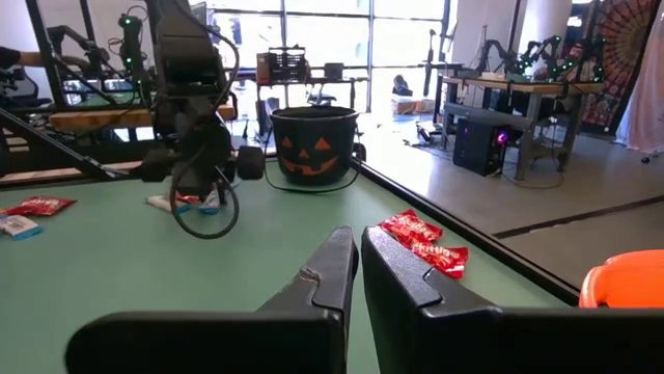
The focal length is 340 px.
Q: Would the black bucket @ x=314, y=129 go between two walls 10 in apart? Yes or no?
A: yes
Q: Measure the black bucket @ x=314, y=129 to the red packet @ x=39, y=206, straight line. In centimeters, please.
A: 43.6 cm
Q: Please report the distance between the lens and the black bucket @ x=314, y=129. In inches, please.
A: 21.9 in
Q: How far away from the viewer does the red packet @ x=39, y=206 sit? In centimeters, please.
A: 51.0 cm
